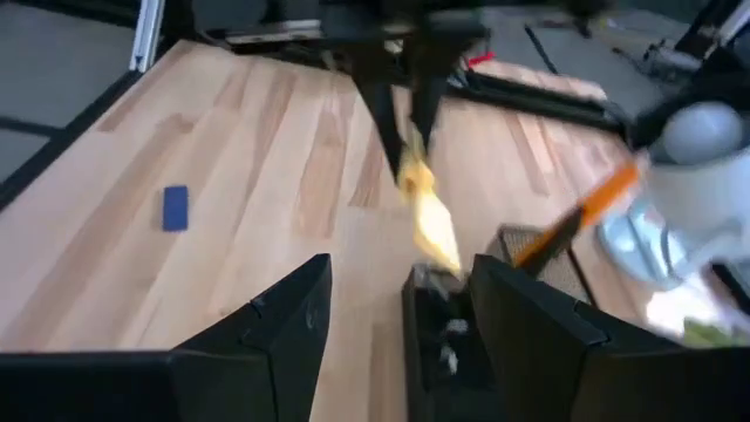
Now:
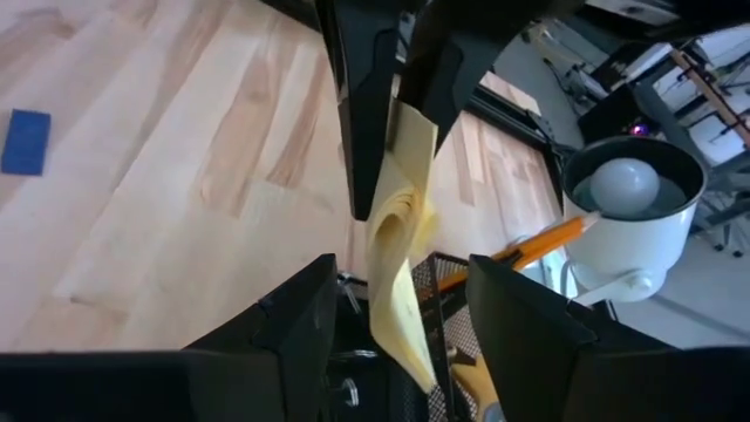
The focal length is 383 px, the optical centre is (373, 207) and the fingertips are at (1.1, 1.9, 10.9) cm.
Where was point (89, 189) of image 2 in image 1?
[219, 234]
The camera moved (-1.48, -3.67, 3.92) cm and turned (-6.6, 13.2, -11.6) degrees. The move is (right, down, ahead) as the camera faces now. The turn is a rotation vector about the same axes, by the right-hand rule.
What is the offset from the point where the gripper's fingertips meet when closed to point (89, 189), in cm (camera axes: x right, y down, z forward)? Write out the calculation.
Same point in image 1: (219, 234)
Lens distortion: small
Corrected for the turn = (219, 234) rotated by (6.6, -13.2, 11.6) degrees = (106, 145)
Parallax in y = 145 - 189 = -44 px
Pixels from centre = 145 - 207 = -62 px
Depth = (focal length × move down - pixels from centre × move ahead) / parallax = (383 × (-3.67) - (-62) × 3.92) / (-44) = (-1405.61 - (-243.04)) / (-44) = -1162.57 / (-44) = 26.4 cm
Right of the camera ≈ -19.8 cm
Down from the camera ≈ -1.3 cm
From the fingertips = (right, down, depth) - fingertips = (-19.8, -1.3, 26.4) - (1.1, 1.9, 10.9) = (-20.9, -3.2, 15.5) cm
Would closing now pinch that exact spot? no
